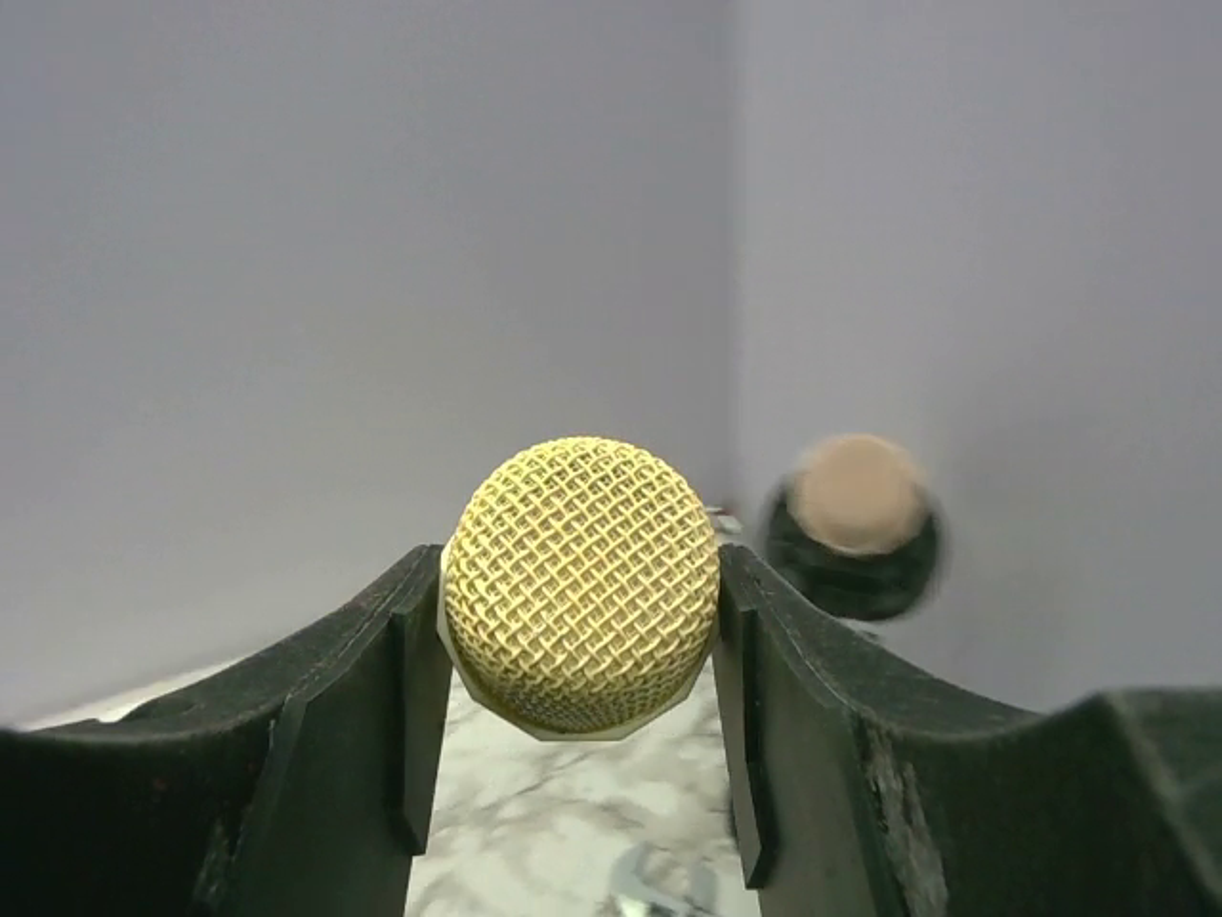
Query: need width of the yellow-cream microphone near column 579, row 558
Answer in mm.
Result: 45mm.
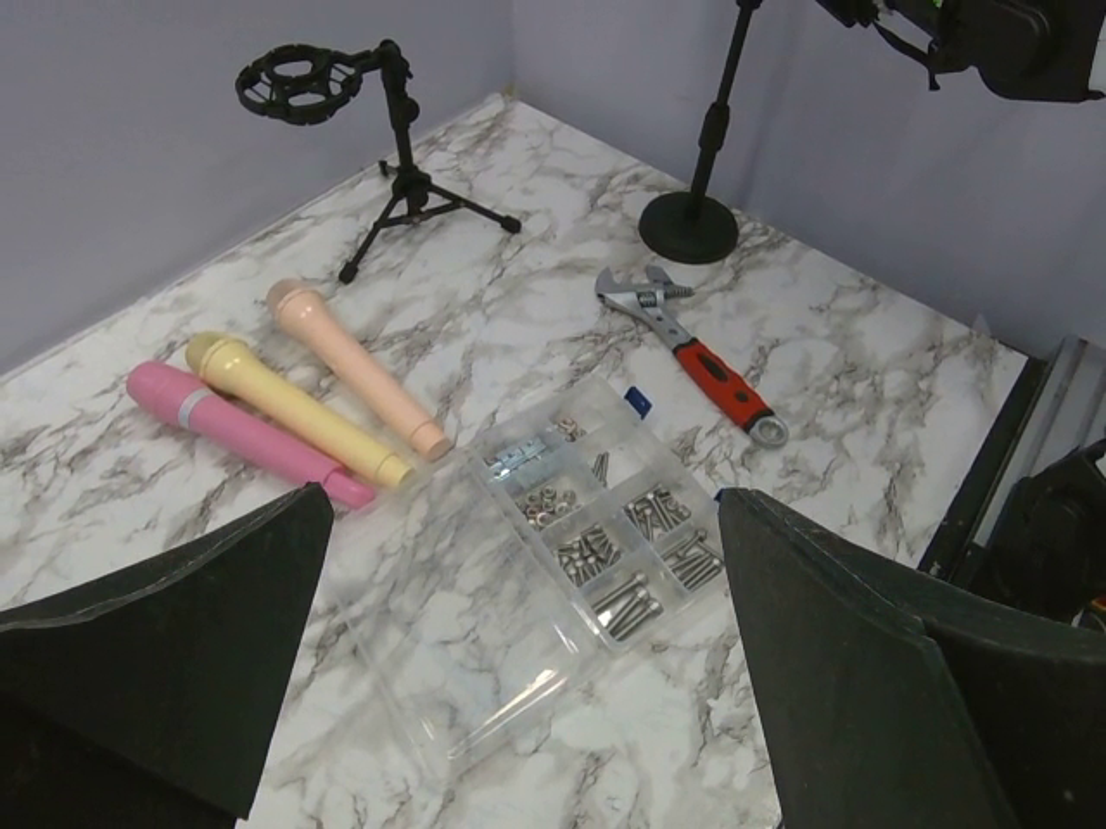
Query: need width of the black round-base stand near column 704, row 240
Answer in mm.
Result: 108mm.
